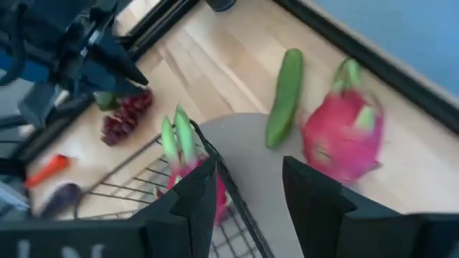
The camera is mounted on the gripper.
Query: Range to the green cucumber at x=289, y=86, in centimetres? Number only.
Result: 34.9
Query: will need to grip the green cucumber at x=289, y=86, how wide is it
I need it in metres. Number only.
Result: 0.035
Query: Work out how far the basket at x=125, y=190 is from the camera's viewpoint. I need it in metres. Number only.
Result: 0.451
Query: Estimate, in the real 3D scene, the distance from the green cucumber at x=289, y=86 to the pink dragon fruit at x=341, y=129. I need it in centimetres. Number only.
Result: 11.8
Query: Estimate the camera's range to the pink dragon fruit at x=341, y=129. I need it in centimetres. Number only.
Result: 25.7
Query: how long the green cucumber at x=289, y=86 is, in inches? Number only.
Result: 6.2
